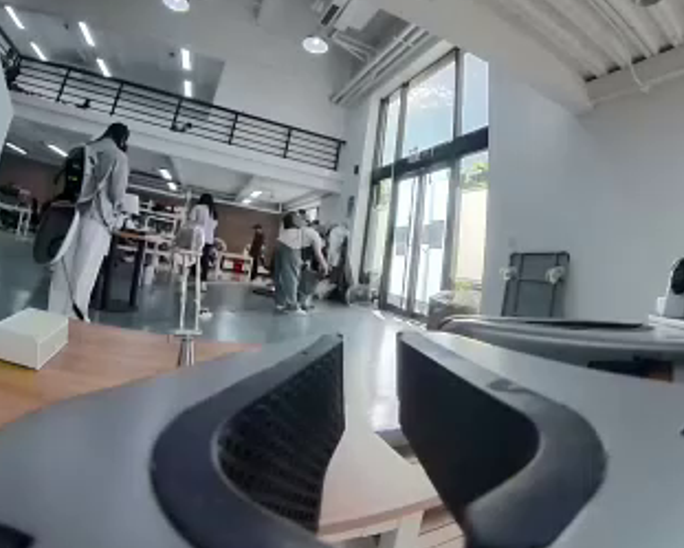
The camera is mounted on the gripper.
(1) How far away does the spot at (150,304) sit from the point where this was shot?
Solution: 349.1 centimeters.
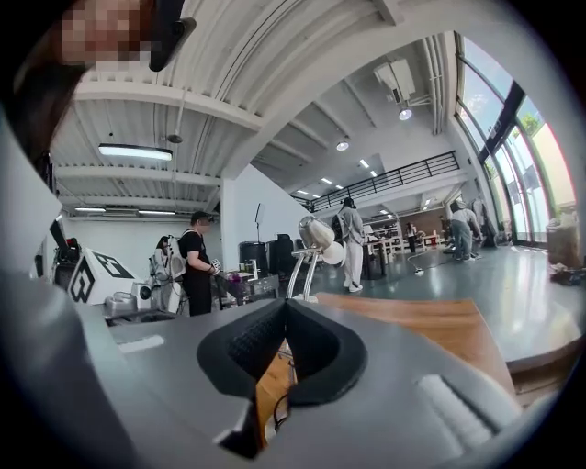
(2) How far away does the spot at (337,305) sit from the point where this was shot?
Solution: 80.1 centimeters.
